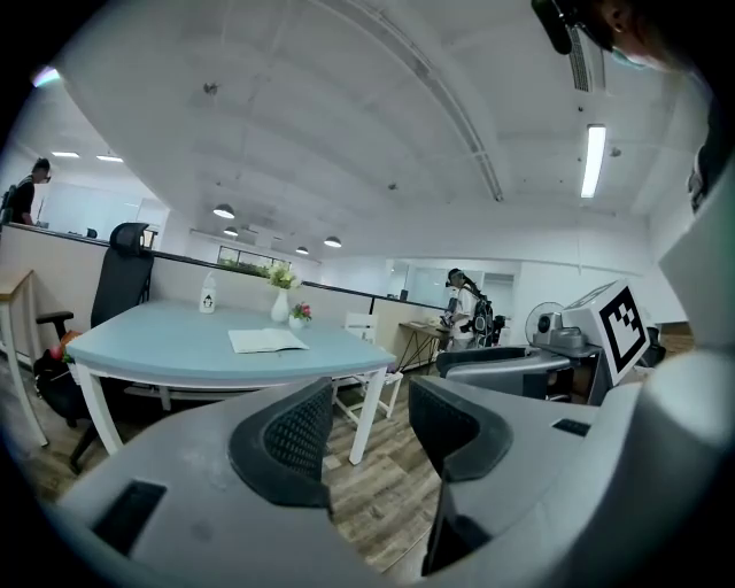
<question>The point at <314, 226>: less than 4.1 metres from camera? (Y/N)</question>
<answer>N.</answer>
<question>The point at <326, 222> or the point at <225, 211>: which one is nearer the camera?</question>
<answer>The point at <225, 211> is nearer.</answer>
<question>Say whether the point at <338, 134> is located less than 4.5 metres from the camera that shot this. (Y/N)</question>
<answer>Y.</answer>
